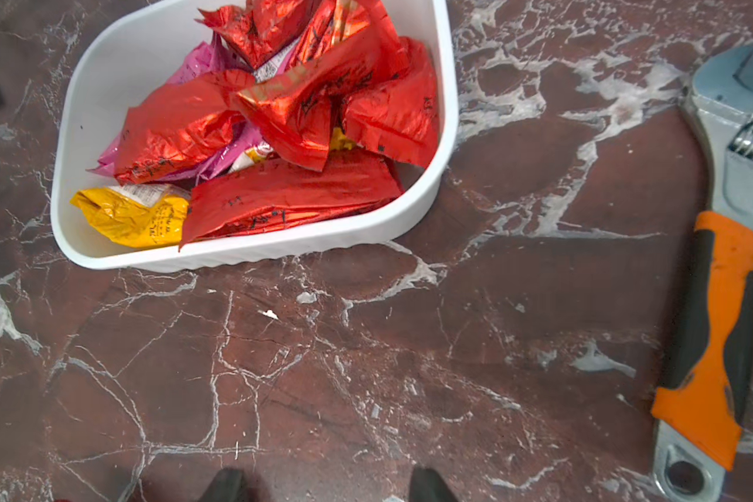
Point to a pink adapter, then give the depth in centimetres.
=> I can't answer that: there isn't a pink adapter in the photo.
